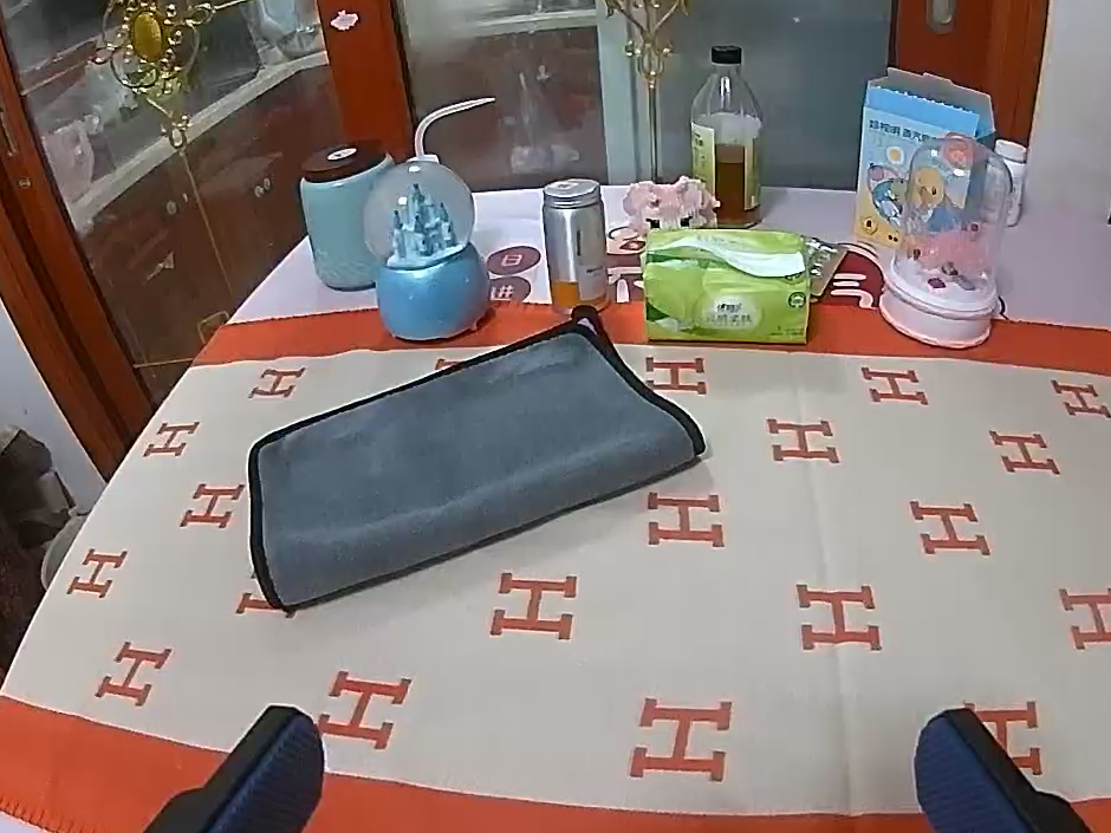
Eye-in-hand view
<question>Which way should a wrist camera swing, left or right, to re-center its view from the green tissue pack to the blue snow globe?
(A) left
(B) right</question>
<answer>(A)</answer>
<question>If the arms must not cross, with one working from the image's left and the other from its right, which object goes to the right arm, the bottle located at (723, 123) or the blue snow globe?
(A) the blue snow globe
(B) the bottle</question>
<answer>(B)</answer>
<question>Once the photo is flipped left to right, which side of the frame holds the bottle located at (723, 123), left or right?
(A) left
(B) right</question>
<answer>(A)</answer>
